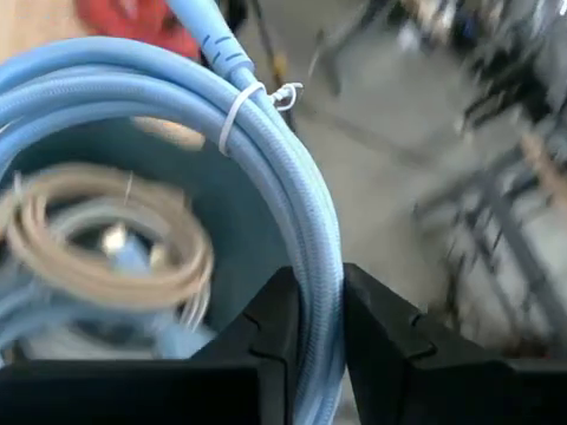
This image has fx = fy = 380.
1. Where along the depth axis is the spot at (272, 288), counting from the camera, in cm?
Depth: 8.6 centimeters.
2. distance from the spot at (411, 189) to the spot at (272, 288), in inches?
Somewhere around 117.1 inches.
